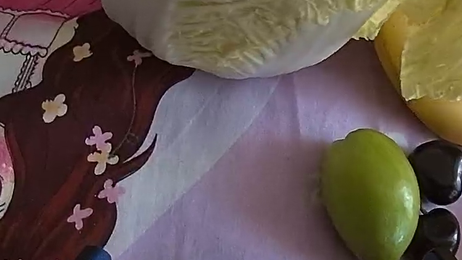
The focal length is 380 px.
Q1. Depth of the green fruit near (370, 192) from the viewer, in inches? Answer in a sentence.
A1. The range from the camera to the green fruit near (370, 192) is 5.2 in.

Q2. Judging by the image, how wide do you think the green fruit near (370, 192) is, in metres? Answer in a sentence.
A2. A grasp on the green fruit near (370, 192) requires a jaw opening of about 0.036 m.

